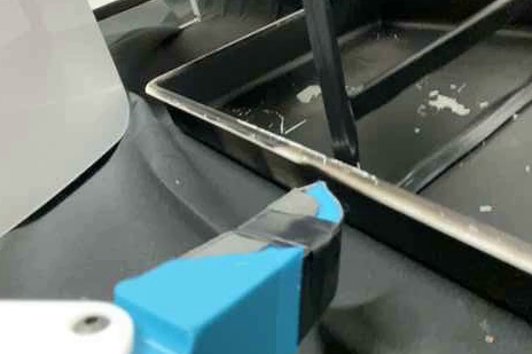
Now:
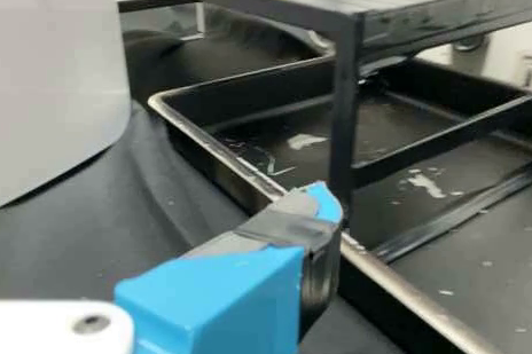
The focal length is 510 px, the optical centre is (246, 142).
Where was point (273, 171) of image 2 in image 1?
[284, 129]
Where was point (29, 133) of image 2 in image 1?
[27, 146]
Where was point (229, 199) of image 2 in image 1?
[243, 167]
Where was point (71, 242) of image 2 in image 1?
[89, 243]
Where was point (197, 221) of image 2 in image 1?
[210, 197]
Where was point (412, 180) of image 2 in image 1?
[432, 103]
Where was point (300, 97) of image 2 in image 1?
[303, 51]
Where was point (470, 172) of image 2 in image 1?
[495, 80]
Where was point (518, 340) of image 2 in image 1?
out of view
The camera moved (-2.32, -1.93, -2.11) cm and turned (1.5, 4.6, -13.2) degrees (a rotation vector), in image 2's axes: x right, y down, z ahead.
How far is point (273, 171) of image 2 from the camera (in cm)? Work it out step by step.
Same point in image 1: (284, 129)
Lens distortion: small
Corrected for the turn = (284, 129) rotated by (-1.5, -4.6, 13.2) degrees = (244, 147)
Shift in x = 244 - 273 = -29 px
Pixels from centre = 244 - 246 = -2 px
Depth = (focal length × move right - pixels from centre × move ahead) / shift = (510 × (-2.32) - (-2) × (-2.11)) / (-29) = (-1183.2 - 4.22) / (-29) = -1187.42 / (-29) = 40.9 cm
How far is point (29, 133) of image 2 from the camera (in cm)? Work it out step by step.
Same point in image 1: (27, 146)
Lens distortion: small
Corrected for the turn = (27, 146) rotated by (-1.5, -4.6, 13.2) degrees = (-19, 103)
Shift in x = -19 - 29 = -48 px
Pixels from centre = -19 - 246 = -265 px
Depth = (focal length × move right - pixels from centre × move ahead) / shift = (510 × (-2.32) - (-265) × (-2.11)) / (-48) = (-1183.2 - 559.15) / (-48) = -1742.35 / (-48) = 36.3 cm
